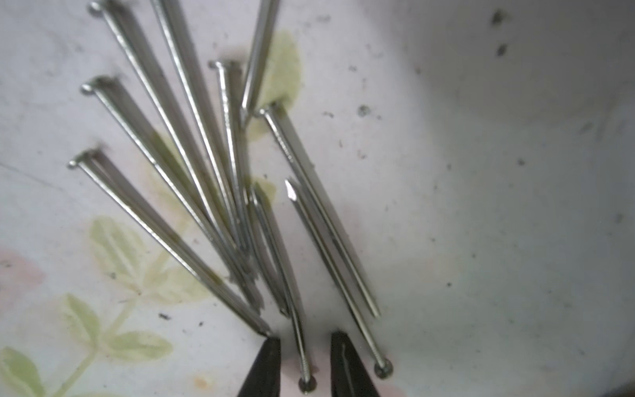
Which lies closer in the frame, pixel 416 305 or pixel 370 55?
pixel 370 55

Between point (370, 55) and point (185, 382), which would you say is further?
point (185, 382)

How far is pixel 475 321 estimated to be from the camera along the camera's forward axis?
0.095 metres

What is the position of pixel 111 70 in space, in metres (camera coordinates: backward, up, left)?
(-0.061, 0.029, 0.050)

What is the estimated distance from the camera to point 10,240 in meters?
0.075

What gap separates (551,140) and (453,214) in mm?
29

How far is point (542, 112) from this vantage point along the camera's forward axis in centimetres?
7.1

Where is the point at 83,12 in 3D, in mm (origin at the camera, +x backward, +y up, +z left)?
(-56, 39, 53)

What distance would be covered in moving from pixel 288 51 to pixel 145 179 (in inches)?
1.95

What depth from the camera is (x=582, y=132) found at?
73 millimetres

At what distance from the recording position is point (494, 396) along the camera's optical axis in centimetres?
11.0

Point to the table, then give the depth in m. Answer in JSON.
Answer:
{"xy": [502, 213], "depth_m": 0.081}

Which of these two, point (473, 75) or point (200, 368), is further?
point (200, 368)

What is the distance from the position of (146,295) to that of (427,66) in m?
0.104

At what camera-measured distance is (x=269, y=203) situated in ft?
0.247

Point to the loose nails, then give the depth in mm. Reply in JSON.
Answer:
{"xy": [196, 177], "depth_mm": 70}

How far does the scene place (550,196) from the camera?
0.261 ft

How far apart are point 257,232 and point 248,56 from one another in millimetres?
44

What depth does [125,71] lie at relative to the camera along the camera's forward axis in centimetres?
6.1
